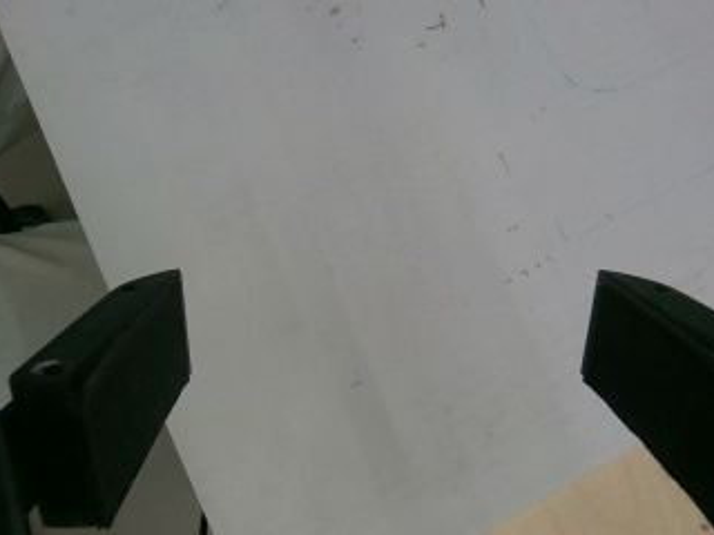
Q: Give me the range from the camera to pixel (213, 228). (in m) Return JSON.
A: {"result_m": 0.267}
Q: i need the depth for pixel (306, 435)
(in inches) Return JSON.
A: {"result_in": 10.2}
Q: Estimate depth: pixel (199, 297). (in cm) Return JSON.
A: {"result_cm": 26.1}
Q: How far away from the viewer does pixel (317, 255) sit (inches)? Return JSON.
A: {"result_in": 10.7}
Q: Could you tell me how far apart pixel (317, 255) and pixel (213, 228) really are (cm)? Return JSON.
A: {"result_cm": 6.0}
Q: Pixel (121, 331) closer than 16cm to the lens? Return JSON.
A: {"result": true}
